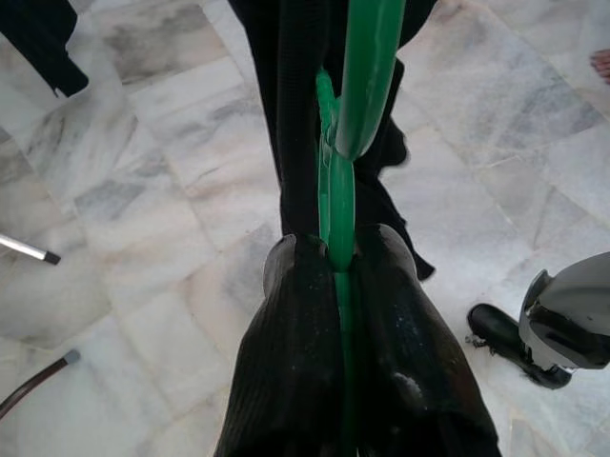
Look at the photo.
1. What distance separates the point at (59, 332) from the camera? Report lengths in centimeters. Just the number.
85
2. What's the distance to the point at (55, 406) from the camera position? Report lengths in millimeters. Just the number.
806
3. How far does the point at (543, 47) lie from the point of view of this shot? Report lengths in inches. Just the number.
39
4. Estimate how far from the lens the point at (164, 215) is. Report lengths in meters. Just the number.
0.91
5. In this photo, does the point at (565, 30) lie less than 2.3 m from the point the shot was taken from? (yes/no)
yes
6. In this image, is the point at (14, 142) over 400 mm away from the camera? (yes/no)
yes
